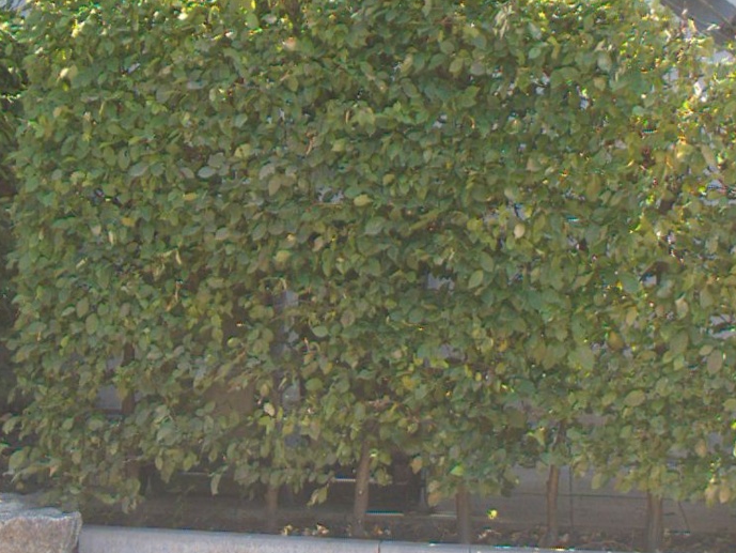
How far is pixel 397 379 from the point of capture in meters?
5.89

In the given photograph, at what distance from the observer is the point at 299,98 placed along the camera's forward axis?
551 cm

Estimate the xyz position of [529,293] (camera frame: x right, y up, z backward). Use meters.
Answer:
(0.51, -0.05, -5.51)

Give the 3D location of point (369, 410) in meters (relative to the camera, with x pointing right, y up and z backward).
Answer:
(0.00, -0.41, -5.59)

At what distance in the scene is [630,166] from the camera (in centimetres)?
535

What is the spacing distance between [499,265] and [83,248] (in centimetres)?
135

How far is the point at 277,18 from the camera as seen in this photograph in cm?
565

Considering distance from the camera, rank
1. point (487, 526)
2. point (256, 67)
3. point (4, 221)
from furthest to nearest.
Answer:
point (4, 221) → point (487, 526) → point (256, 67)

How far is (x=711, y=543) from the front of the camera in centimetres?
575

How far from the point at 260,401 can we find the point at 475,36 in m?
1.57

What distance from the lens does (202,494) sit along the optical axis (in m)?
6.45

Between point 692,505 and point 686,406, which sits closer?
point 686,406

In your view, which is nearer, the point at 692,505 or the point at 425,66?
the point at 425,66

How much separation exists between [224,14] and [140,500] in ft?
5.94

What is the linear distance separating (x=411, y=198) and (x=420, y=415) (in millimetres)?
659

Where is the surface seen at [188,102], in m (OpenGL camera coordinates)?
(-0.58, 0.54, -5.56)

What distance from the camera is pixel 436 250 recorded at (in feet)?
17.9

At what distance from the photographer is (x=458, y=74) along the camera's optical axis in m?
5.47

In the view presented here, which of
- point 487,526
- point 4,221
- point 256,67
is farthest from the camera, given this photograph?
point 4,221

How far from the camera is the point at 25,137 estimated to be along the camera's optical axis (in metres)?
6.82

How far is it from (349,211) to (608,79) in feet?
2.96

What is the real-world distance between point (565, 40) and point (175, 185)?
53.8 inches

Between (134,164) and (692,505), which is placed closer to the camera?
(134,164)
